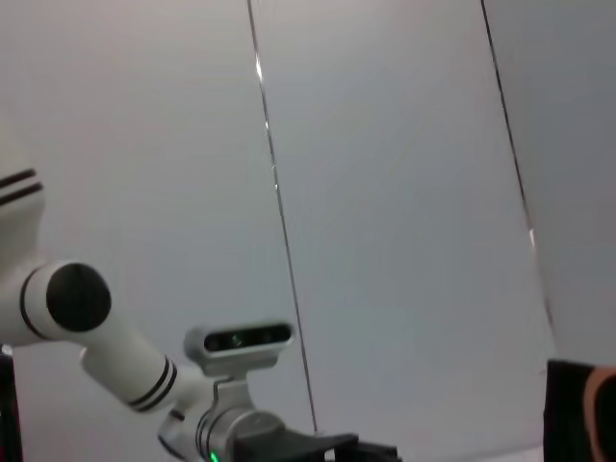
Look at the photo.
Operator: Taking depth into account, what's the distance between the spot at column 157, row 239 and the spot at column 495, row 300?
a: 96.0 centimeters
b: 16.8 centimeters
c: 30.1 centimeters
d: 53.7 centimeters
Robot: d
Operator: closer to camera: the spot at column 498, row 76 or the spot at column 157, row 239?
a: the spot at column 157, row 239
b: the spot at column 498, row 76
Robot: a
Operator: Give the depth of the spot at column 526, row 185 relative to the camera.
a: 160.7 centimeters
b: 96.6 centimeters
c: 267.2 centimeters
d: 58.1 centimeters
Robot: b
Operator: Could you estimate how far the spot at column 173, row 138 is from the camera?
a: 19.1 centimeters
b: 87.0 centimeters
c: 40.7 centimeters
d: 8.9 centimeters
Robot: b
Operator: Depth to the spot at column 275, row 395, please.
a: 277.6 centimeters
b: 47.5 centimeters
c: 154.1 centimeters
d: 85.5 centimeters
Robot: d
Operator: Let me know the depth of the spot at column 495, row 300.
a: 94.3 centimeters
b: 168.6 centimeters
Robot: a
Operator: The spot at column 513, row 96 is how far from the camera?
a: 96.1 centimeters
b: 56.2 centimeters
c: 164.2 centimeters
d: 280.7 centimeters
Robot: a
